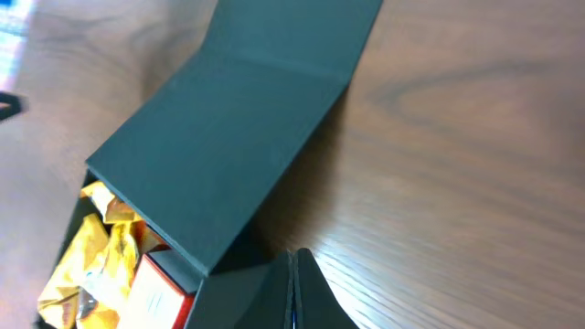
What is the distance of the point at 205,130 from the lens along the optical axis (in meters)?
0.26

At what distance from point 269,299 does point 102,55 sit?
556 millimetres

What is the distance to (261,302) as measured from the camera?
65mm

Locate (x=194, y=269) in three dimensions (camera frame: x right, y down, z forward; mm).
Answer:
(-78, 87, 241)

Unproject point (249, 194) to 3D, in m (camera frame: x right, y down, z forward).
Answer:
(-0.028, 0.022, 0.207)

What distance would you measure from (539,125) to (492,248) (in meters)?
0.08

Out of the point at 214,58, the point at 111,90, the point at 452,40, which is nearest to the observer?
the point at 452,40

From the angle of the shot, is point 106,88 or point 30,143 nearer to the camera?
point 106,88

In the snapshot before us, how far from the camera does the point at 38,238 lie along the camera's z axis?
20.41 inches

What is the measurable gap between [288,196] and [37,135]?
1.997ft

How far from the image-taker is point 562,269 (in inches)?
6.30

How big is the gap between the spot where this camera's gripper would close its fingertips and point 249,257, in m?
0.15

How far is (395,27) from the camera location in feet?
0.75

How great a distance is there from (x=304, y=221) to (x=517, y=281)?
14.3 centimetres

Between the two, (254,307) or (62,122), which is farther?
(62,122)

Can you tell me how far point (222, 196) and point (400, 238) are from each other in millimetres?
129

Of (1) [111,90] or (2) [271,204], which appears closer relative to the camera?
(2) [271,204]

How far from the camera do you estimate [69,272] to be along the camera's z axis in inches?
10.82

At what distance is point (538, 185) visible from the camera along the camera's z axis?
0.17 metres

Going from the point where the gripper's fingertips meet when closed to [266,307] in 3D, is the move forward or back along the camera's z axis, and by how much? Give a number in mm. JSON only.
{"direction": "back", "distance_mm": 32}

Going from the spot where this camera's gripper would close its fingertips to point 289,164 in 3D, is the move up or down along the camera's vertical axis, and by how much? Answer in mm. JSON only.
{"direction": "up", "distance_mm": 33}

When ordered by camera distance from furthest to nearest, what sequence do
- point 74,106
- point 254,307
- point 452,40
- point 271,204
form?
1. point 74,106
2. point 271,204
3. point 452,40
4. point 254,307

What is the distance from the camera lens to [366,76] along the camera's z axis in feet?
0.77

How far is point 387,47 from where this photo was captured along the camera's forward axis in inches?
9.04

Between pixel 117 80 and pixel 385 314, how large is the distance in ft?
1.53

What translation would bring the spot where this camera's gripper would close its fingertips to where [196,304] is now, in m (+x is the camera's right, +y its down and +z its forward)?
(-0.059, 0.055, 0.091)

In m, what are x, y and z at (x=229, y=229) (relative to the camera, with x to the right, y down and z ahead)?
(-0.039, 0.044, 0.195)
